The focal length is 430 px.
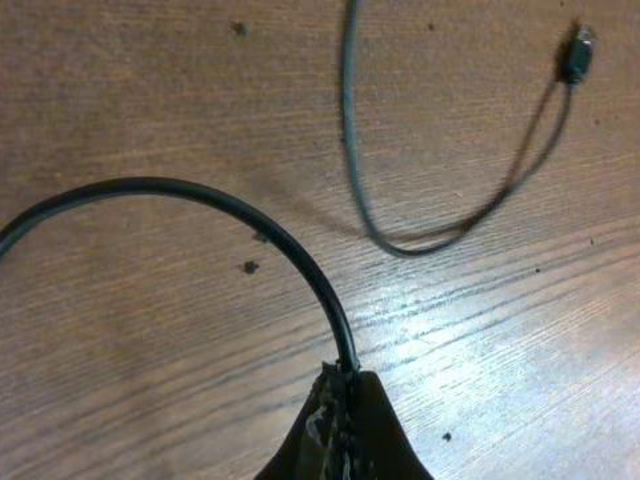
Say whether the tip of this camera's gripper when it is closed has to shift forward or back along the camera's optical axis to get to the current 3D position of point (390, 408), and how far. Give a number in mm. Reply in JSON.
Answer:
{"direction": "back", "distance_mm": 19}

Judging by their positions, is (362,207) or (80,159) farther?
(362,207)

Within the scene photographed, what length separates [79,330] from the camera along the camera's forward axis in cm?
13.2

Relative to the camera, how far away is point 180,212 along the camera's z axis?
0.14 m

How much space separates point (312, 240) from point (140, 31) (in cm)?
8.5

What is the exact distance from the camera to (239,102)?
5.73 inches

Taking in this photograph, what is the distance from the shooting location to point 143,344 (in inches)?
5.52

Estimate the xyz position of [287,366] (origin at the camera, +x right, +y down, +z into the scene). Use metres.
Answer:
(-0.012, 0.047, 0.164)

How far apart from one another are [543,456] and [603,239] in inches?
5.41

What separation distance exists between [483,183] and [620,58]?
13.8 centimetres

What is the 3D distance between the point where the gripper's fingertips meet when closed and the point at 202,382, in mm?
73

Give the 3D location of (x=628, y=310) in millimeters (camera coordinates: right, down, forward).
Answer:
(212, 48, 277)

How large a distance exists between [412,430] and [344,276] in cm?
8.4

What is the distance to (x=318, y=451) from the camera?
0.205ft

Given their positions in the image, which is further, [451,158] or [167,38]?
[451,158]

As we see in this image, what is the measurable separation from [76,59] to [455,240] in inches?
6.15

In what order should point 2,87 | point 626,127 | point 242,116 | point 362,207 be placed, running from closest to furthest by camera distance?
1. point 2,87
2. point 242,116
3. point 362,207
4. point 626,127

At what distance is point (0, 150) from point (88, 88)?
27 mm

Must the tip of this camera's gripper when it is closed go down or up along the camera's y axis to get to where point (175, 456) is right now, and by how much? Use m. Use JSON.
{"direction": "down", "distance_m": 0.039}

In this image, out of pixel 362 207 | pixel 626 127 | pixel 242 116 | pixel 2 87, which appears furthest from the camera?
pixel 626 127

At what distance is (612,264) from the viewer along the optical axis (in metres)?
0.26

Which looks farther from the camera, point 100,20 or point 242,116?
point 242,116

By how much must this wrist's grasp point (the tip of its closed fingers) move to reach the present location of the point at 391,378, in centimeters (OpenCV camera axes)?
(2.4, 2.7, 9.2)

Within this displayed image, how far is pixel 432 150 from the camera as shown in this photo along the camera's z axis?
0.605 feet

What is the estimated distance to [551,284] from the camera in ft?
0.77

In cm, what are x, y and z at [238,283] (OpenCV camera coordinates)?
(-2.8, 1.5, 15.2)

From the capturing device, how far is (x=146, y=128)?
134 millimetres
